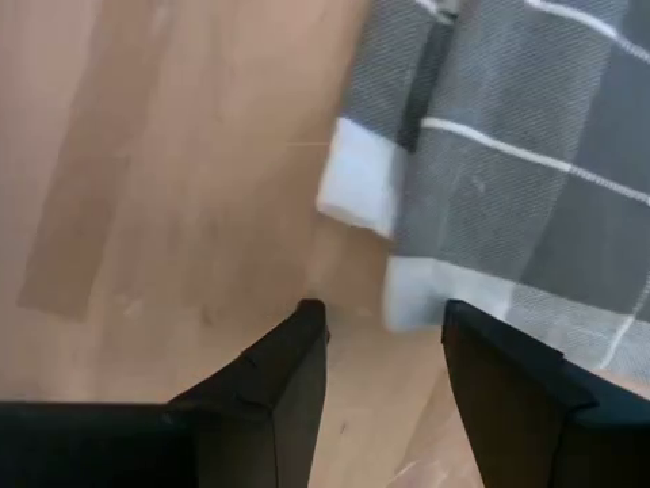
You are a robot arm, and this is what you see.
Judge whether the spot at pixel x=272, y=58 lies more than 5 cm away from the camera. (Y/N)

Y

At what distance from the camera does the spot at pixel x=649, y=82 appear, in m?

approximately 0.106 m

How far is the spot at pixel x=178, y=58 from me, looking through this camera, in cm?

approximately 9.1 cm

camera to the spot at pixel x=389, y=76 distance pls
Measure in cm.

approximately 9.7 cm

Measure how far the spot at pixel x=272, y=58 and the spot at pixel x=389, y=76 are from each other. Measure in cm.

approximately 2.6 cm

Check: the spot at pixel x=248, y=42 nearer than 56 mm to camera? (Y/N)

N

